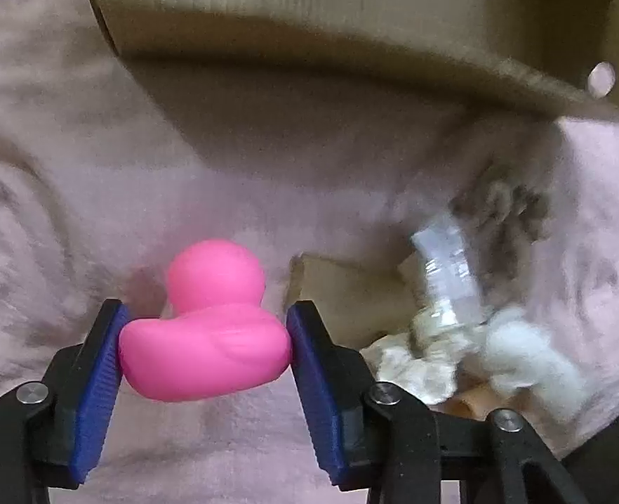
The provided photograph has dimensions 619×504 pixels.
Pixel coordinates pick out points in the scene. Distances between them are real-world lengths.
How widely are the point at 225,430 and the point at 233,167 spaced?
0.335ft

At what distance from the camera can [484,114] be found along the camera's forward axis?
0.225 meters

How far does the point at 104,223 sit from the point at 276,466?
11.2 centimetres

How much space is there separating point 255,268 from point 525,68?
23.9 cm

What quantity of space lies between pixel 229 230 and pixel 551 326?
0.184 m

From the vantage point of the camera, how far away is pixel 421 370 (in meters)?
0.153

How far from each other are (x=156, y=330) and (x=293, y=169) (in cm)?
10.3

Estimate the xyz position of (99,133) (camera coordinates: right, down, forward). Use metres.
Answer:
(-0.077, -0.044, 0.143)

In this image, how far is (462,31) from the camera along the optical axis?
0.226m

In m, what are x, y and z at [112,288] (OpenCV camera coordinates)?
(-0.072, 0.015, 0.148)

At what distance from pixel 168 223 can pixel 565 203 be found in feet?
0.759

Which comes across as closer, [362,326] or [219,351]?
[219,351]

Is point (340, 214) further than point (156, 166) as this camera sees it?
Yes

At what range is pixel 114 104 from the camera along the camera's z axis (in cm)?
14.7

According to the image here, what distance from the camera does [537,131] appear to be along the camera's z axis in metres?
0.238

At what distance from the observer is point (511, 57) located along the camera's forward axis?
244 mm

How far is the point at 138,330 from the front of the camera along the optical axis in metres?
0.093

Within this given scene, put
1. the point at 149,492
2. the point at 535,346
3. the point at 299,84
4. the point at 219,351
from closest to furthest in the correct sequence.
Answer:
the point at 219,351, the point at 149,492, the point at 535,346, the point at 299,84

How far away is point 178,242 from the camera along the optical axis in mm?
158

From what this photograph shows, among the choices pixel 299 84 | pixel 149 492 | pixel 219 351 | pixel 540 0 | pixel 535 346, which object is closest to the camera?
pixel 219 351

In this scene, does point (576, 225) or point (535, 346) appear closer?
point (535, 346)

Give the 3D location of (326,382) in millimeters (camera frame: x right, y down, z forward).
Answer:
(4, 27, 86)

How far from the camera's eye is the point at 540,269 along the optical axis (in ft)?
0.734
